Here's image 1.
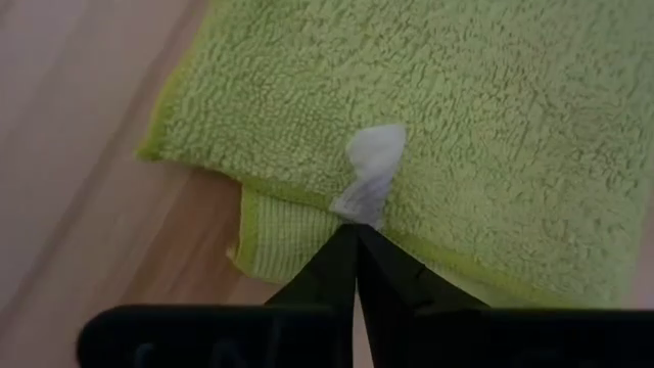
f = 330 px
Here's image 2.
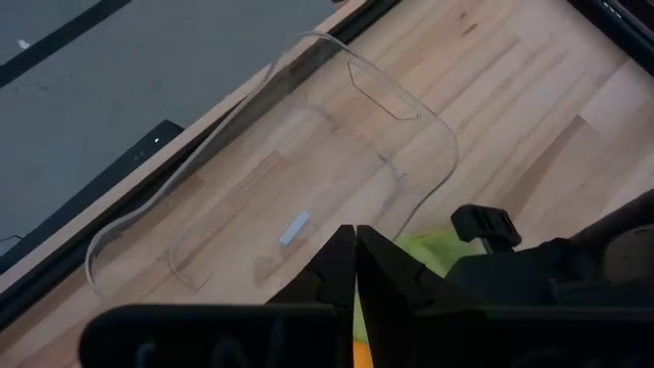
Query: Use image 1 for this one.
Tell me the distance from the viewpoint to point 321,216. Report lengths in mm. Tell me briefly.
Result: Depth: 101 millimeters.
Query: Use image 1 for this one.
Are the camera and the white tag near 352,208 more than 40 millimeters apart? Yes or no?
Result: yes
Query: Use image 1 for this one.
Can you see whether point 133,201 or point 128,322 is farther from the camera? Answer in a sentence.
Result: I'd go with point 133,201.
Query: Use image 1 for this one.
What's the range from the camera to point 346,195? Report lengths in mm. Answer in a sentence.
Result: The camera is 100 millimeters from point 346,195.
